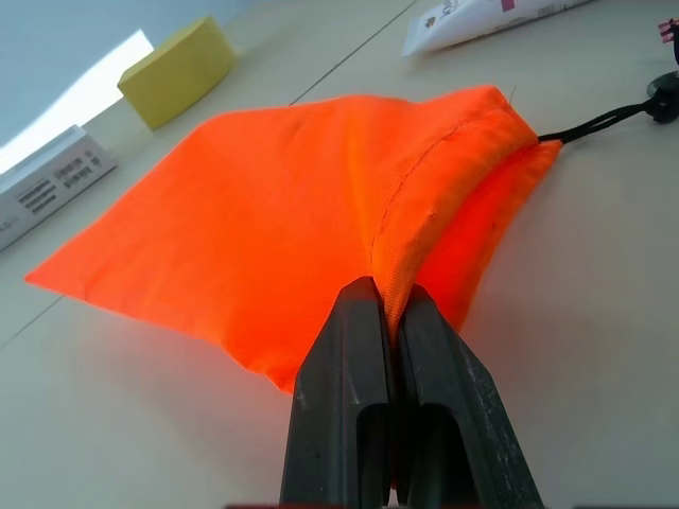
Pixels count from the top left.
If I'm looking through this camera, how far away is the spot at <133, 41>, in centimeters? 75.6
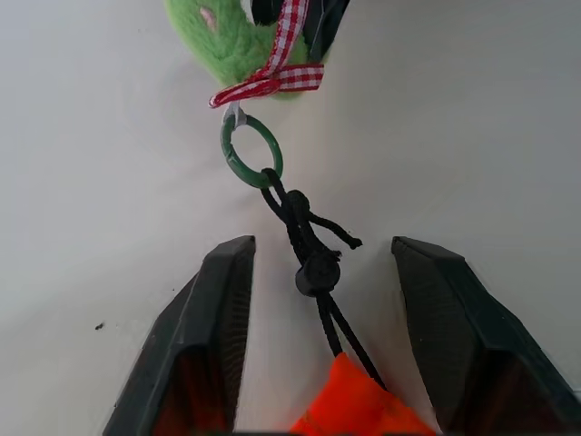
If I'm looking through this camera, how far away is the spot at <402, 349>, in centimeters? 9.4
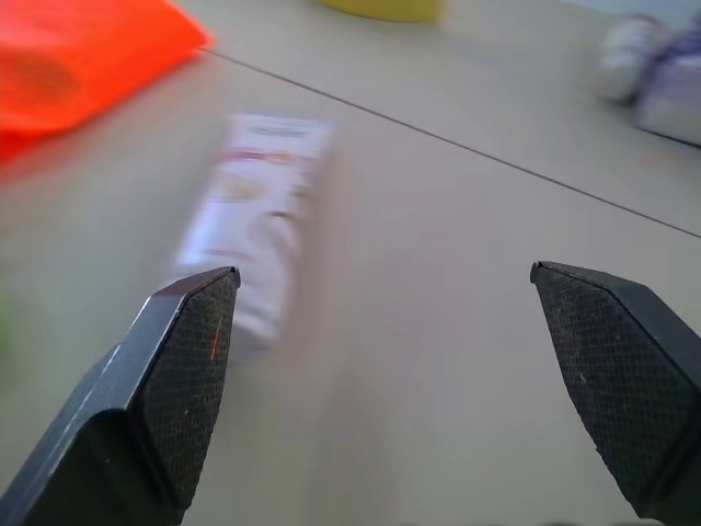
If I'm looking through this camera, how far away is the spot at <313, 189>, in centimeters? 22.9
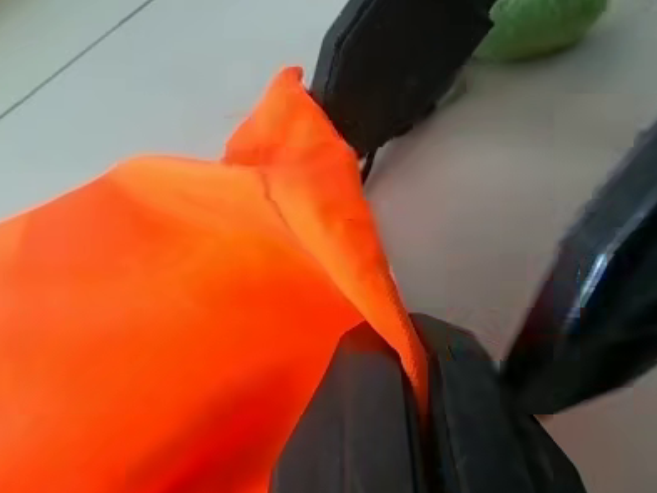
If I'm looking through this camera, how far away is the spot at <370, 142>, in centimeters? 14.3
